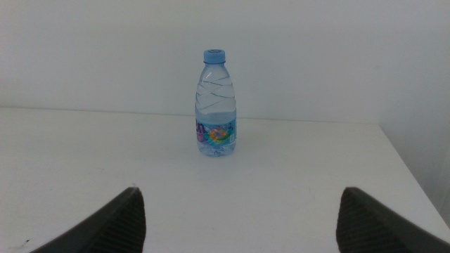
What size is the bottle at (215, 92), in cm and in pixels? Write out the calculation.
Real span: about 16.4 cm
Edge pixels: (215, 49), (215, 156)
Span in the image = 156 - 49 = 107 px
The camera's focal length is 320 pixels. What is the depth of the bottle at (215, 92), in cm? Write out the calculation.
Depth = focal length * real span / span in the image = 320 * 16.4 / 107 = 49.0 cm
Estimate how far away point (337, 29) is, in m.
0.553
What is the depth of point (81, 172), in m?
0.468
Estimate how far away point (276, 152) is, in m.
0.526
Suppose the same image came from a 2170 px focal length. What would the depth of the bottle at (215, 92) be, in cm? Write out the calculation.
Depth = focal length * real span / span in the image = 2170 * 16.4 / 107 = 332.6 cm
